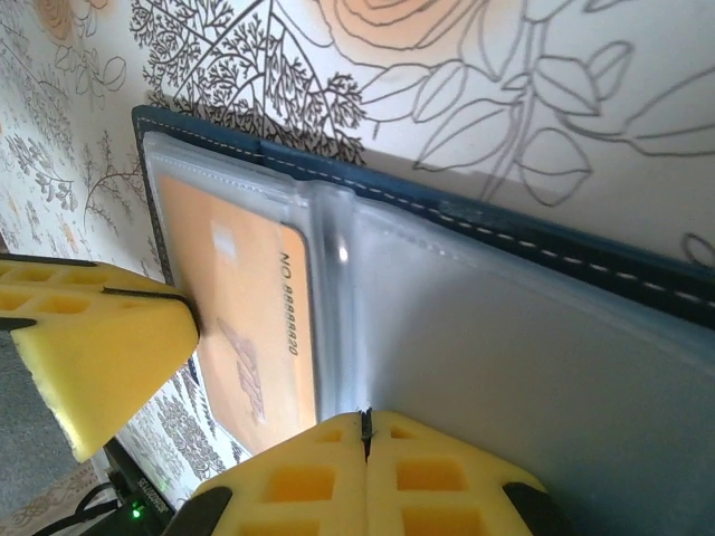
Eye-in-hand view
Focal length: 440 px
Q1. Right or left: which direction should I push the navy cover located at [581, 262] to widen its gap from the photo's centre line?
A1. Right

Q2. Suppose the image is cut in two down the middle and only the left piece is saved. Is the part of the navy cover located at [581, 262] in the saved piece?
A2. No

